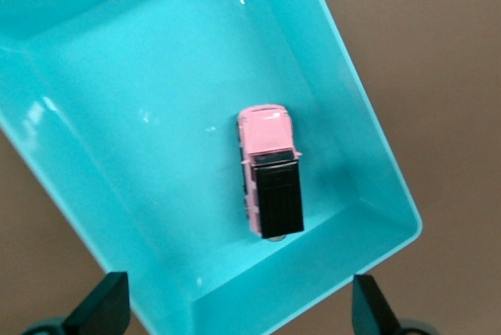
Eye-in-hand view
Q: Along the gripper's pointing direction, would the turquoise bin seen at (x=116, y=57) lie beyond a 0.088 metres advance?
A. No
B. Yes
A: B.
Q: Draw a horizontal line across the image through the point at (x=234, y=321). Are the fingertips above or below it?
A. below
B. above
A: B.
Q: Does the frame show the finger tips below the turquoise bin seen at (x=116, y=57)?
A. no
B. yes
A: B.
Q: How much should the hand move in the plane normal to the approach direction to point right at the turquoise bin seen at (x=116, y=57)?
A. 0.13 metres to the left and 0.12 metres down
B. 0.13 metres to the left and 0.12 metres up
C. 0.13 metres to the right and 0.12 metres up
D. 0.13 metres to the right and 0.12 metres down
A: B.
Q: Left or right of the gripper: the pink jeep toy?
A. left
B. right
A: B.
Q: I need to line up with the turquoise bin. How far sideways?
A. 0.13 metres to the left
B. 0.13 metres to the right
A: A.
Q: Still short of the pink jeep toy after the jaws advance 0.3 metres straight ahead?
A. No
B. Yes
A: A.
